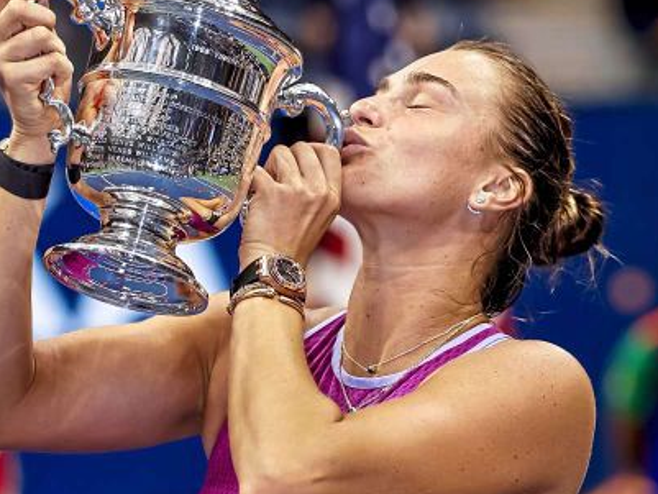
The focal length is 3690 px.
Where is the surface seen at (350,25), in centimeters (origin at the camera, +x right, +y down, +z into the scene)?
(6, -58, 974)

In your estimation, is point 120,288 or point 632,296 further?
point 632,296

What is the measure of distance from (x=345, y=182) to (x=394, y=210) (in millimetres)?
80

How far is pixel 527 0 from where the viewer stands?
1619 centimetres

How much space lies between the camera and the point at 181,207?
4.22 metres

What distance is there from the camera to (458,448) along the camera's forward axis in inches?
162

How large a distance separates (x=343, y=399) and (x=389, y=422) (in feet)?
1.43

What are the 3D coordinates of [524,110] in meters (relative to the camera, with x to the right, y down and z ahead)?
(0.25, -0.17, 4.67)

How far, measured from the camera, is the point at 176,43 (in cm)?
414

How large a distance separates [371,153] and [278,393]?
21.5 inches

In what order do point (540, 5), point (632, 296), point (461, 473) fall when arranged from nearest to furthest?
point (461, 473)
point (632, 296)
point (540, 5)

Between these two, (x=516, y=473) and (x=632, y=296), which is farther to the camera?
(x=632, y=296)

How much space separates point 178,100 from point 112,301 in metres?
0.27

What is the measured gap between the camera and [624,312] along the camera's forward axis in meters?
10.3

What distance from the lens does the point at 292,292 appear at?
4250mm

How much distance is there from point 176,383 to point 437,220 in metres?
0.41

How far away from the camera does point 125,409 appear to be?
4659 mm

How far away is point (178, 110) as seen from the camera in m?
4.13

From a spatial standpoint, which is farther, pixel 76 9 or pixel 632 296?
pixel 632 296

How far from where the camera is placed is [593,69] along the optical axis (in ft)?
49.4

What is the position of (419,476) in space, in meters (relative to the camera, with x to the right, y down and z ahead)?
(0.10, 0.25, 4.05)

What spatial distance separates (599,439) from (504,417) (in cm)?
618

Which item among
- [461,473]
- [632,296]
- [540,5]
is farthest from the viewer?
[540,5]
